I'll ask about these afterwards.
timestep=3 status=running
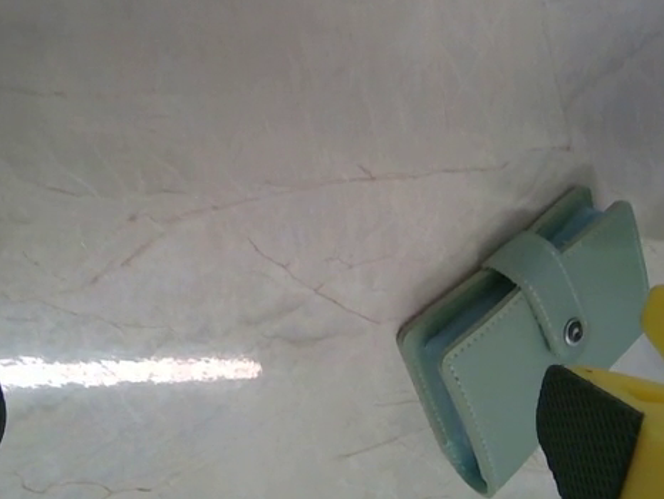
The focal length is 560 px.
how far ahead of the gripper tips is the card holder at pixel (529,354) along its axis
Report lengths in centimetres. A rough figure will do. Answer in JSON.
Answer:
{"answer_cm": 9}
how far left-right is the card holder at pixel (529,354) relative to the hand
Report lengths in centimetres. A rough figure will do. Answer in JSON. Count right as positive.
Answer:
{"right_cm": 9}
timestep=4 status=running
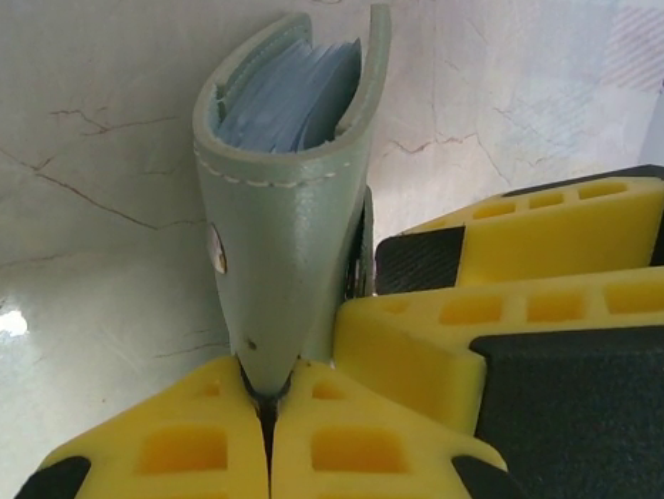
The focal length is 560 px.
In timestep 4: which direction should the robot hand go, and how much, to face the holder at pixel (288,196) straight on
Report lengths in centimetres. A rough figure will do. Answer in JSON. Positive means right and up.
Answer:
{"right_cm": 0, "up_cm": 4}
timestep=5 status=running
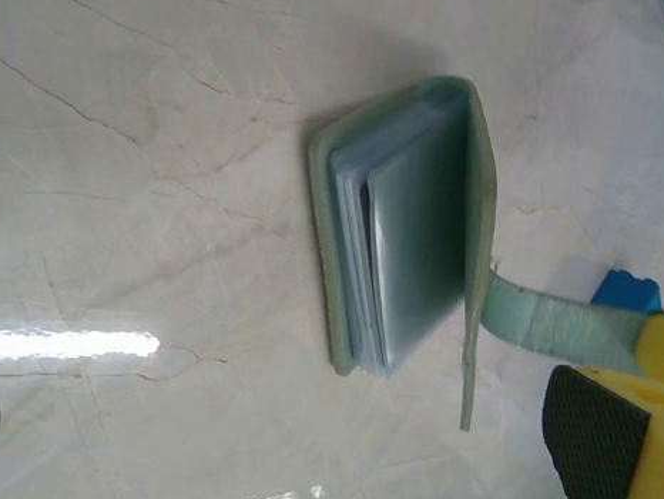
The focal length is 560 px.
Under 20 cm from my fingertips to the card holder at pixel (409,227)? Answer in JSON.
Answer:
{"answer": true}
